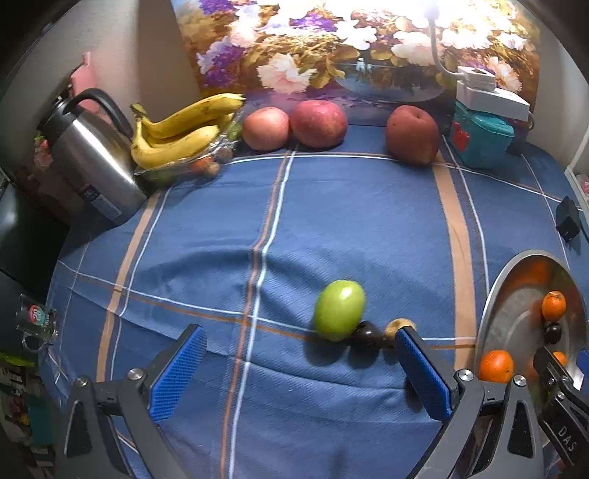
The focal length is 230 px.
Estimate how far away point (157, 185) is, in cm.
33.2
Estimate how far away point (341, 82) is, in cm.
25.7
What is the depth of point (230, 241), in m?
0.249
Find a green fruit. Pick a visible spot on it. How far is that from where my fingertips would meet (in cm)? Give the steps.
Where the fingertips would meet: pixel (297, 318), depth ≈ 13.1 cm
Green fruit: pixel (340, 303), depth ≈ 16.9 cm
Ahead = object depth - fingertip depth = 16.9 - 13.1 = 3.8 cm
Right of the fingertips ≈ 3.3 cm
Down from the fingertips ≈ -0.1 cm
Straight-line distance = √(ahead² + right² + down²) = √(3.8² + 3.3² + (-0.1)²) = 5.0 cm
